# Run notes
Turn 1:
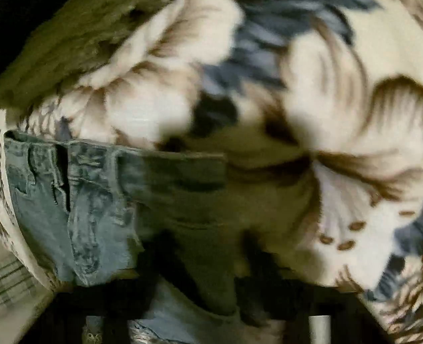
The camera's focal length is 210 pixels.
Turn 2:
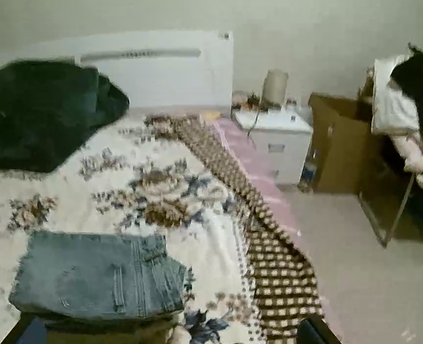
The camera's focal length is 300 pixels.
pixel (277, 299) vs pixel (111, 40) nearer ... Pixel (277, 299)
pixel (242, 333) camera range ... 26.5 in
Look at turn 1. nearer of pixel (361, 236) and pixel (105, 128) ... Pixel (361, 236)
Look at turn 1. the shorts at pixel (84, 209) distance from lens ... 6.4 in
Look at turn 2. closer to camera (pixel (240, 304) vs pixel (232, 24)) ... Pixel (240, 304)
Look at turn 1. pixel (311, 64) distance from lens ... 3.5 in
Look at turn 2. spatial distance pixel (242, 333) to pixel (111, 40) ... 69.6 in
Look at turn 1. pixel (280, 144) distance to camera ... 4.0 in
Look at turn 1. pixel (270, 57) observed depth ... 3.7 in
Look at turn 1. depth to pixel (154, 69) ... 4.7 in
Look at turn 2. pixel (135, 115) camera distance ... 70.9 in
